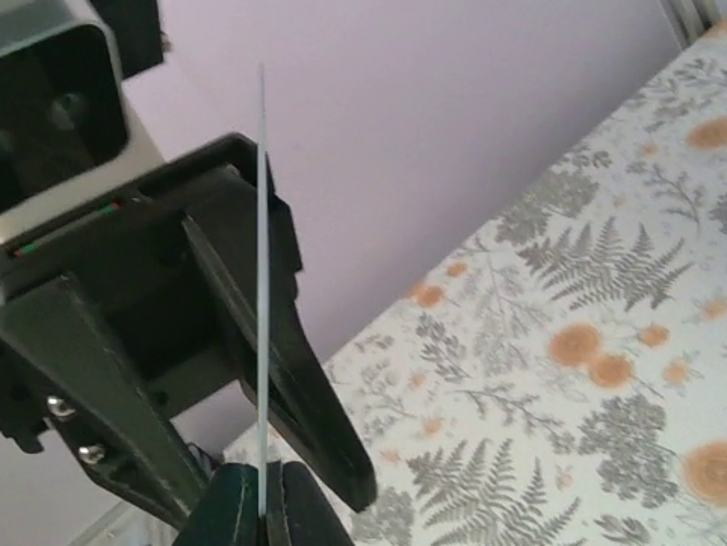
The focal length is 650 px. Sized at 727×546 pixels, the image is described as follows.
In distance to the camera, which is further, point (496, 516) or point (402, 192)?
point (402, 192)

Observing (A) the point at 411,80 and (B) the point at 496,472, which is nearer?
(B) the point at 496,472

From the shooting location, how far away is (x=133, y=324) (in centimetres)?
16.8

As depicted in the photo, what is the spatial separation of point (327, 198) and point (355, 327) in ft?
0.532

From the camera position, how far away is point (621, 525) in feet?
1.405

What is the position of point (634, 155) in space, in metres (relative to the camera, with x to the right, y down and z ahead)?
(0.251, -0.112, 0.659)

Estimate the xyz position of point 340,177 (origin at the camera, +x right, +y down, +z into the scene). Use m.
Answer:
(-0.026, -0.100, 0.684)

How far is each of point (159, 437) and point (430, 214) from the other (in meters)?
0.619

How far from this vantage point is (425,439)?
1.839 feet

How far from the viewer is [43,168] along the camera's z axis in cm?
13.3

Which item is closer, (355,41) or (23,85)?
(23,85)

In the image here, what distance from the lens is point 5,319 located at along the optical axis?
139 millimetres

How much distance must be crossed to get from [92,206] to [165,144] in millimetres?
463

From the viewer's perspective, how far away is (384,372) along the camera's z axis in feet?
2.116

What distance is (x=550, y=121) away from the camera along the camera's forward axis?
2.461 feet

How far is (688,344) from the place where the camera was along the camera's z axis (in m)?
0.490

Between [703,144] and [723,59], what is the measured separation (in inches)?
4.89

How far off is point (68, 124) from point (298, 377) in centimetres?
7.3

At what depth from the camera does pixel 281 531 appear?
71 millimetres

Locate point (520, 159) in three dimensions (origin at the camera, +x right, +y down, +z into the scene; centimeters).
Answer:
(16.9, -12.6, 75.4)

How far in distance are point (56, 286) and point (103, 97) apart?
0.046 metres

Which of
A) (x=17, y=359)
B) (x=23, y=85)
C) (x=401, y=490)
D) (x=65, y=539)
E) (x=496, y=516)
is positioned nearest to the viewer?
(x=23, y=85)

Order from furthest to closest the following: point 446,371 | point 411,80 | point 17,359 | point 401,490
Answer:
point 411,80
point 446,371
point 401,490
point 17,359
